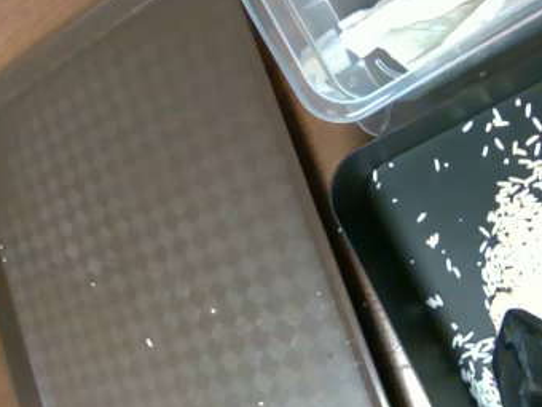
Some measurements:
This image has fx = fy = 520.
side-to-side offset of the black tray near (413, 246) from fingertips
Report lengths in cm. No need to be exact.
Answer: 10 cm right.
how much further forward from the jaw tips to the black tray near (413, 246)
Report lengths in cm. No need to be exact.
Answer: 16 cm.
